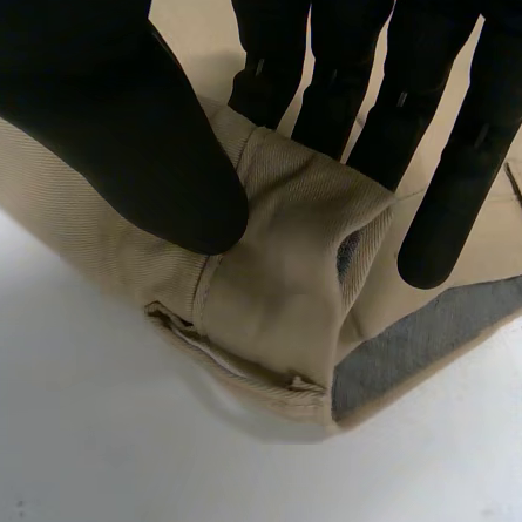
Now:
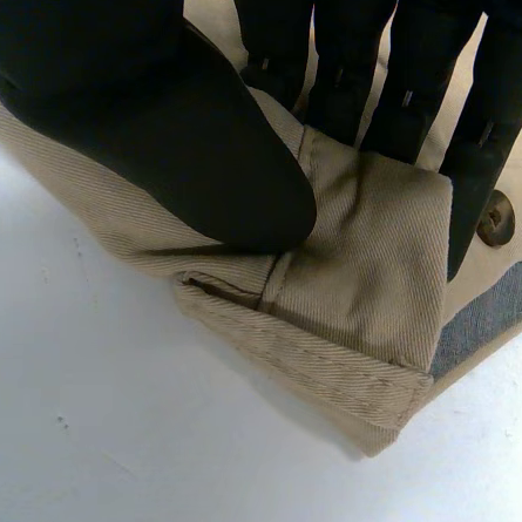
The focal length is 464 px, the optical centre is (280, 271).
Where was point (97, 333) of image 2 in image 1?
[114, 356]
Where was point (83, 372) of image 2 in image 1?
[103, 385]
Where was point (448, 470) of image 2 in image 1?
[393, 469]
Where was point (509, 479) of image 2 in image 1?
[446, 477]
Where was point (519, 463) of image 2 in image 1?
[455, 465]
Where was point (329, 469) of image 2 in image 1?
[292, 464]
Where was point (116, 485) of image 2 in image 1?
[127, 471]
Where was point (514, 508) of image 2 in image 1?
[448, 501]
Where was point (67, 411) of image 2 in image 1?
[91, 415]
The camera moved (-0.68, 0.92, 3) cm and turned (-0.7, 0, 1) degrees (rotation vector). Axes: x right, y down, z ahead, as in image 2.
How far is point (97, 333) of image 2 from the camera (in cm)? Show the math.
Same point in image 1: (114, 356)
Lens distortion: small
Without the rotation = (114, 356) rotated by (0.7, 0, -1) degrees = (116, 353)
Disparity in y = 353 - 333 = 20 px
Pixels from centre = 353 - 271 = 82 px
Depth = (focal length · move down - pixels from centre · move ahead) / disparity = (464 · 0.92 - 82 · 3) / 20 = (426.88 - 246) / 20 = 180.88 / 20 = 9.0 cm
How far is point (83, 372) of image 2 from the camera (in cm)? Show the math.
Same point in image 1: (103, 385)
Lens distortion: small
Without the rotation = (103, 385) rotated by (0.7, 0, -1) degrees = (105, 382)
Disparity in x = 105 - 83 = 22 px
Pixels from centre = 105 - 280 = -175 px
Depth = (focal length · move right - pixels from centre · move ahead) / disparity = (464 · (-0.68) - (-175) · 3) / 22 = (-315.52 - (-525)) / 22 = 209.48 / 22 = 9.5 cm
